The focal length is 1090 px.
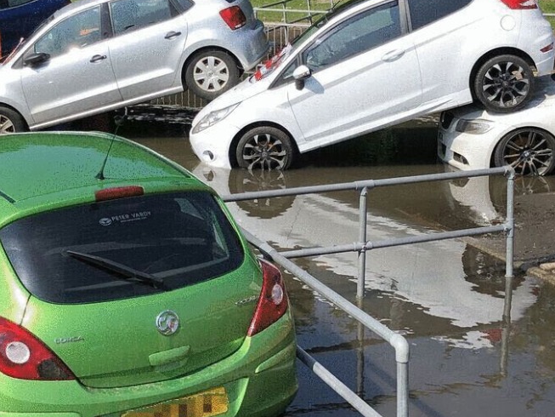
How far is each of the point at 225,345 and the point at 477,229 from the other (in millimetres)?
3195

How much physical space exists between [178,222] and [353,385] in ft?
5.85

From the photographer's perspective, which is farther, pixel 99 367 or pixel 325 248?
pixel 325 248

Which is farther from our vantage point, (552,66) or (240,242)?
(552,66)

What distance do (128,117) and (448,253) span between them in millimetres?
7856

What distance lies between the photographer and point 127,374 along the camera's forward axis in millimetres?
4789

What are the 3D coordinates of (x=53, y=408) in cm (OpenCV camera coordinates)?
(-94, 84, 464)

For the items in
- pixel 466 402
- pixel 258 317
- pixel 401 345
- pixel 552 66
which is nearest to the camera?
pixel 401 345

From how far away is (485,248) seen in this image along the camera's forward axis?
29.7ft

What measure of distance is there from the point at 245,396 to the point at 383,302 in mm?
2952

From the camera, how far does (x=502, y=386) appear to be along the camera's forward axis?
6334mm

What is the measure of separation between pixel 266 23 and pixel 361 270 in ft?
40.3

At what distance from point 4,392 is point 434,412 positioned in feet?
8.01

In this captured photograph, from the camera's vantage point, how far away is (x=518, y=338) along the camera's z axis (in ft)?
23.4

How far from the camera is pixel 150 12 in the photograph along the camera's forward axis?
43.8ft

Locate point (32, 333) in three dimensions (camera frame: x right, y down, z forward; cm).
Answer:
(-104, 53, 467)

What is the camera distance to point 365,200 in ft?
24.0

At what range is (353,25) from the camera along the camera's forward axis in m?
11.7

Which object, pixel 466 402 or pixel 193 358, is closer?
pixel 193 358

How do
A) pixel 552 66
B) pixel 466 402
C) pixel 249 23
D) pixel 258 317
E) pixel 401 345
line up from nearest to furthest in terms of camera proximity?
pixel 401 345
pixel 258 317
pixel 466 402
pixel 552 66
pixel 249 23

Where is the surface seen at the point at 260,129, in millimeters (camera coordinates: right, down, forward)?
(-185, -860, 11995)

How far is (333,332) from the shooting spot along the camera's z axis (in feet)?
23.9

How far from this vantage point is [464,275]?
8518 millimetres
